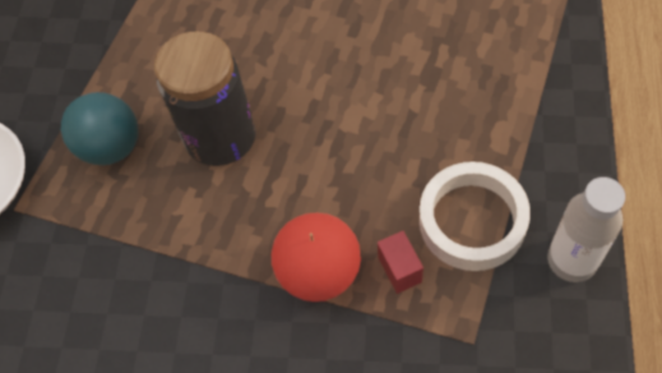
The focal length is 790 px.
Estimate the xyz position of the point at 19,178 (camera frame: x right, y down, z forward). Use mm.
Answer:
(-278, -7, 742)

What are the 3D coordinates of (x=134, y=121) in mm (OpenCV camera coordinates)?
(-179, -59, 750)

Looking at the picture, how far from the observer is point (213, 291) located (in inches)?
27.85

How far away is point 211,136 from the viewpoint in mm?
714

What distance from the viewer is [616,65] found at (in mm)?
1735

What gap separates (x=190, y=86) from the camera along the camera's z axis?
663mm

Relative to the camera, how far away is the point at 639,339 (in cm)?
143.2

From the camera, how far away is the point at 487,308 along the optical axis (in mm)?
680

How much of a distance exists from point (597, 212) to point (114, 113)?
0.43 meters

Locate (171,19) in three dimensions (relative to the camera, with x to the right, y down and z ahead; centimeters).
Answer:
(-16.6, -17.4, 85.7)

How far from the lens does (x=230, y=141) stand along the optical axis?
0.73 metres

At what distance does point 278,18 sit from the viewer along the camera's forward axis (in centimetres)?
84.9

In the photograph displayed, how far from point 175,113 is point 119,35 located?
7.93 inches

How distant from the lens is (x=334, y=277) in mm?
645
